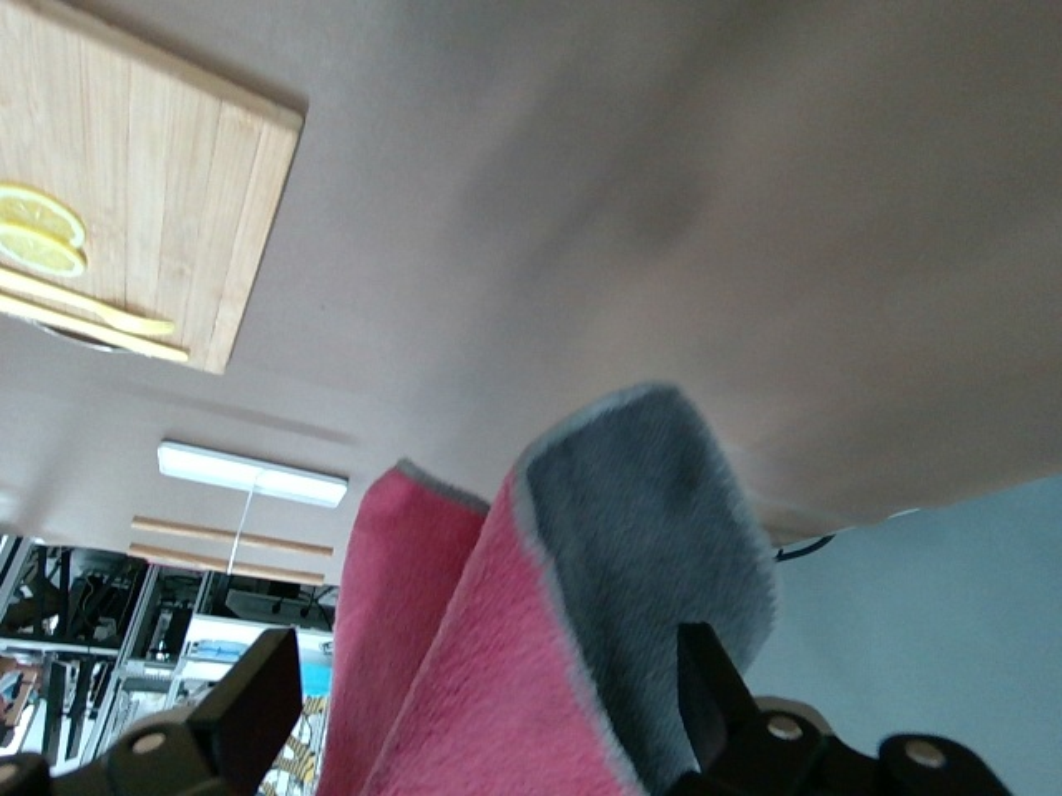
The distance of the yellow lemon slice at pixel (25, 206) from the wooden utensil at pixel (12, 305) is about 14 cm.
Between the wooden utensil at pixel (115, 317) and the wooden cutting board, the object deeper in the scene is the wooden utensil.
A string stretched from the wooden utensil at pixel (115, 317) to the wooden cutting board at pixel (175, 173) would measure 19 cm.
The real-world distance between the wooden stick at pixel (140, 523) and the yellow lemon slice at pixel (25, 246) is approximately 43 cm.
